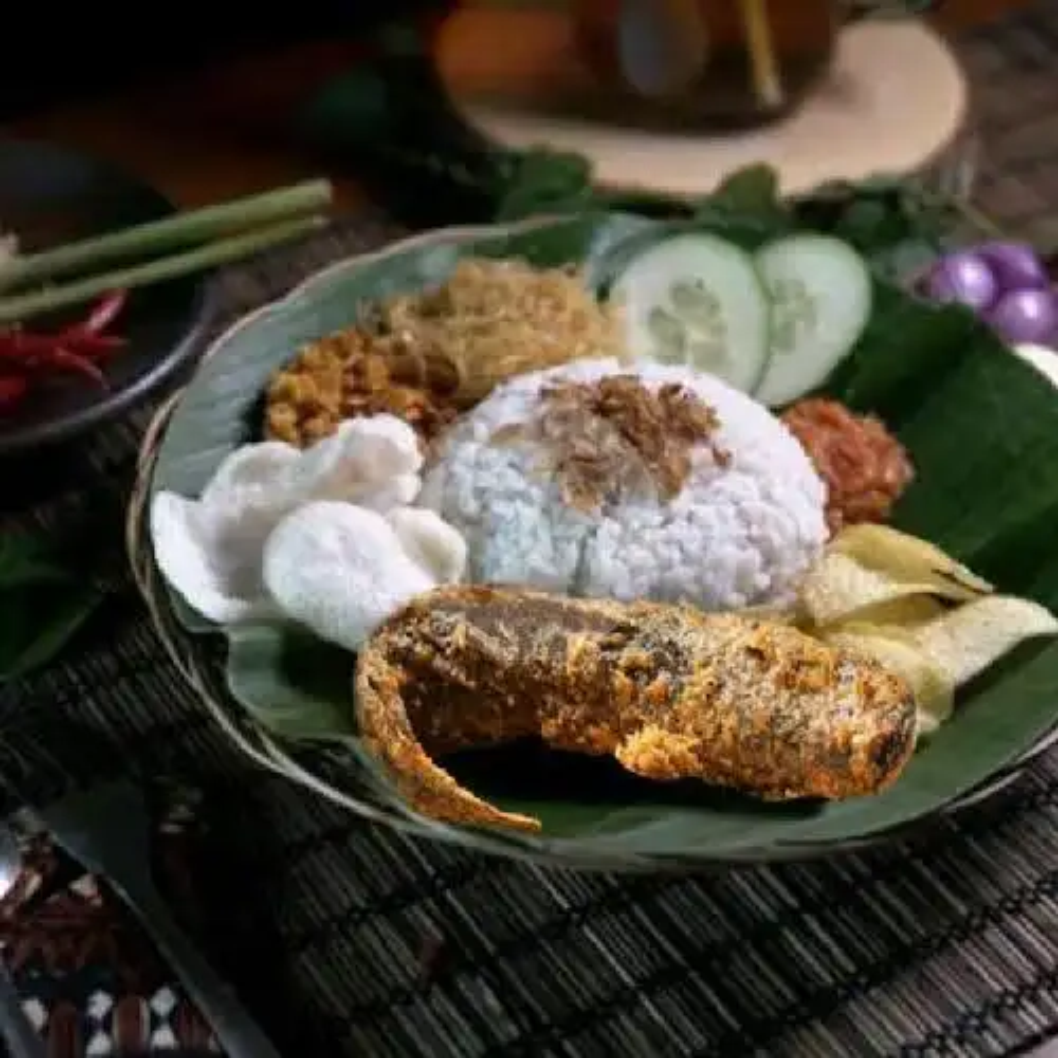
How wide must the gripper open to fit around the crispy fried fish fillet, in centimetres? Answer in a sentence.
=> To grasp the crispy fried fish fillet, the gripper must open about 4.1 cm.
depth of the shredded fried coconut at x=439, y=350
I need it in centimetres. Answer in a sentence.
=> The camera is separated from the shredded fried coconut at x=439, y=350 by 95.4 cm.
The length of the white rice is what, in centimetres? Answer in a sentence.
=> The estimate for the length of the white rice is 11.1 cm.
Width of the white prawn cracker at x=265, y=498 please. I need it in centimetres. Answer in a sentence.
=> The width of the white prawn cracker at x=265, y=498 is 4.4 cm.
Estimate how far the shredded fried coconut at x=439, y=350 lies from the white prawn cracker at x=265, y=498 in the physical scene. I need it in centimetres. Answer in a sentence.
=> The vector from the white prawn cracker at x=265, y=498 to the shredded fried coconut at x=439, y=350 has a length of 9.3 cm.
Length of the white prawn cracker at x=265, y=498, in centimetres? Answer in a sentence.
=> Taking its longest dimension, the white prawn cracker at x=265, y=498 measures about 7.9 cm.
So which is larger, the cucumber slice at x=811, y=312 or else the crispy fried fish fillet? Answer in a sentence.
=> Going by longest dimension, the larger of the cucumber slice at x=811, y=312 and the crispy fried fish fillet is the crispy fried fish fillet.
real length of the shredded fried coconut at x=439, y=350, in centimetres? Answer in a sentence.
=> End to end, the shredded fried coconut at x=439, y=350 spans about 10.6 cm.
